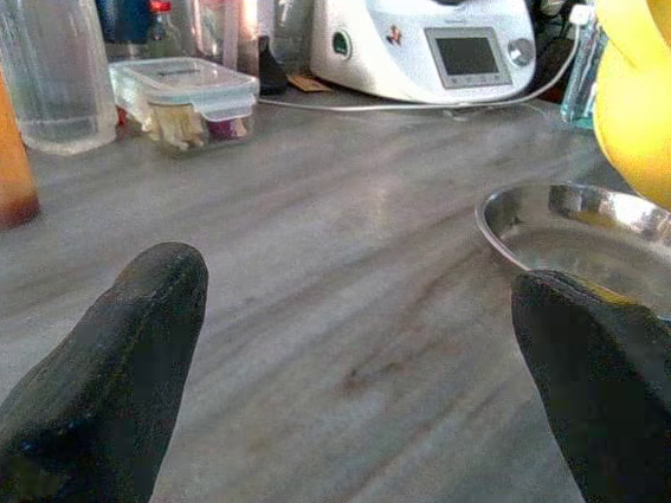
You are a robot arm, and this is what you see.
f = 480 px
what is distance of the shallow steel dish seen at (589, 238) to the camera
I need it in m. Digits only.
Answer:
0.340
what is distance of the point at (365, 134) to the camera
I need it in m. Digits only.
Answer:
0.528
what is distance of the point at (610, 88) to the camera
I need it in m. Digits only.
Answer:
0.199
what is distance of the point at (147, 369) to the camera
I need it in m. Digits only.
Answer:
0.071
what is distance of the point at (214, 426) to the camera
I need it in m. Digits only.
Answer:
0.193
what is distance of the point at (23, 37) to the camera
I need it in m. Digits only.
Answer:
0.373
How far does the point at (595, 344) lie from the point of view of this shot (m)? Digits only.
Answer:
0.075
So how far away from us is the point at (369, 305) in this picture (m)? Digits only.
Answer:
0.268
